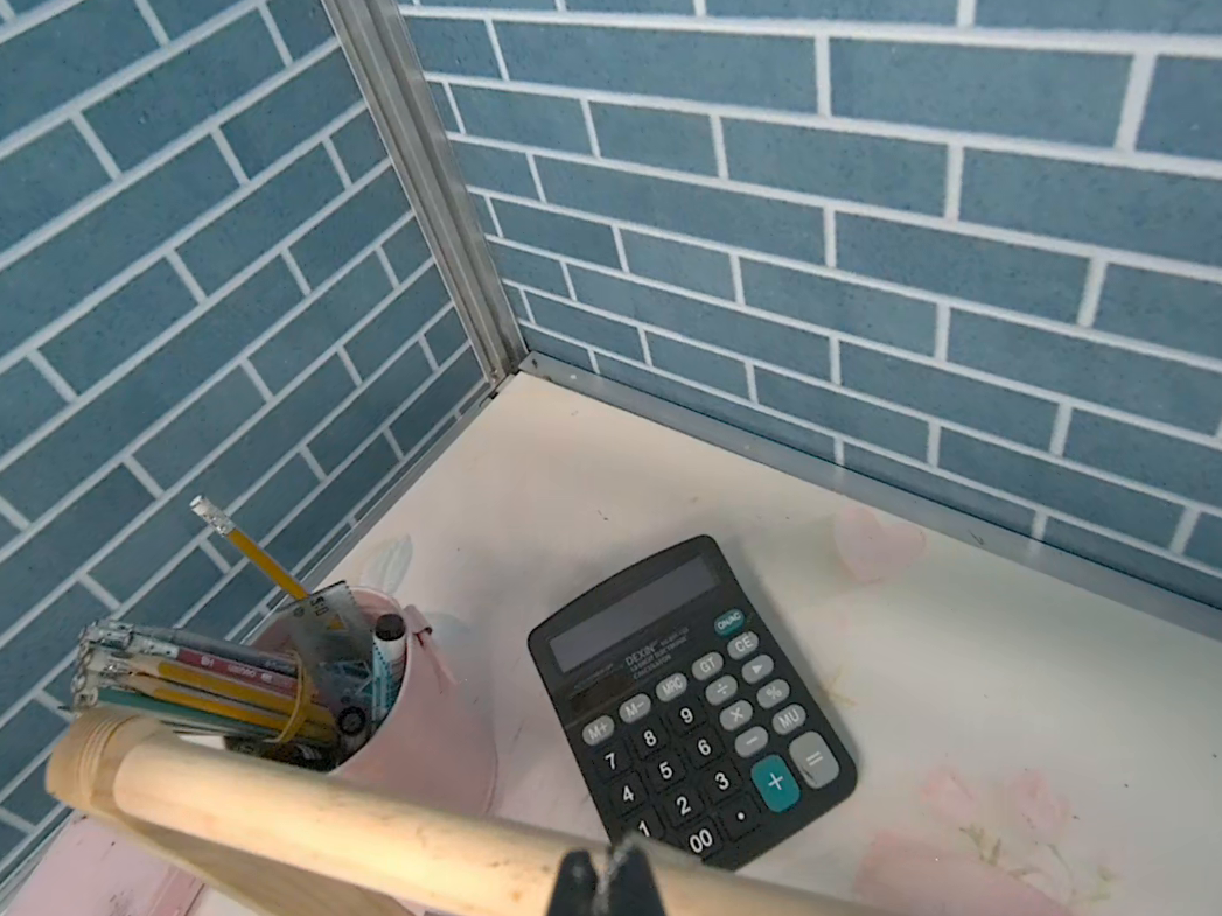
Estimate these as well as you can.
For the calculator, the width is 121 millimeters.
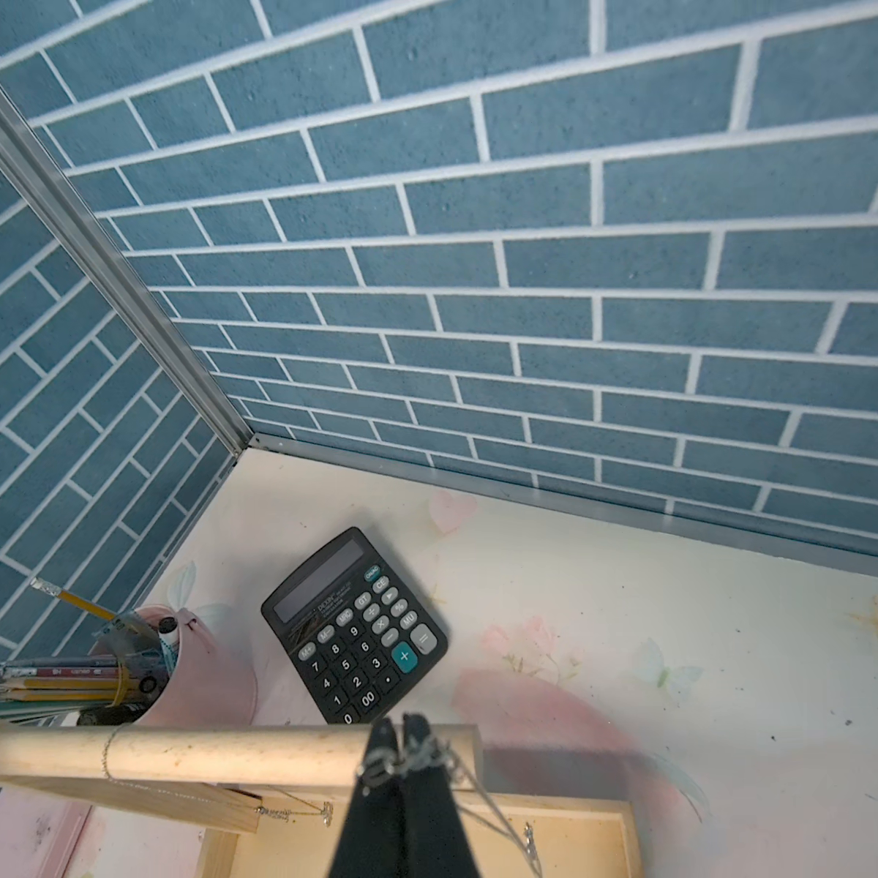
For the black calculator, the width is 121 millimeters.
